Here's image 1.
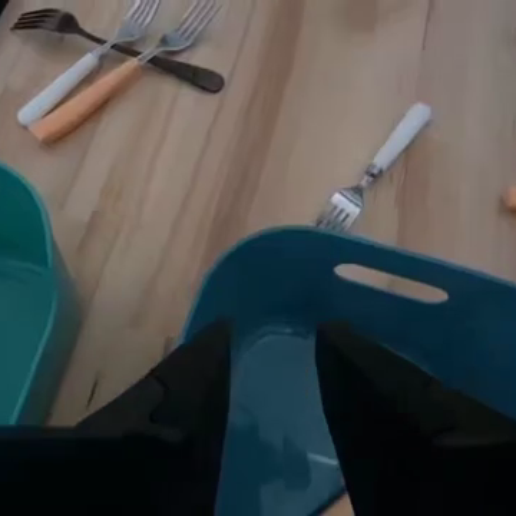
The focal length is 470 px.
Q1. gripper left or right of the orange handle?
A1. Right

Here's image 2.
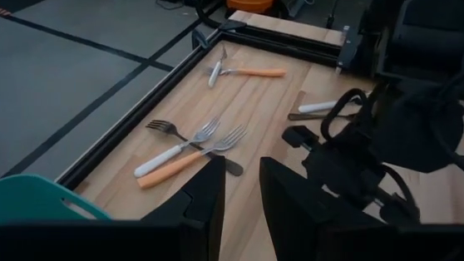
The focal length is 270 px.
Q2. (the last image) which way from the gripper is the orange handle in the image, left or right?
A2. Left

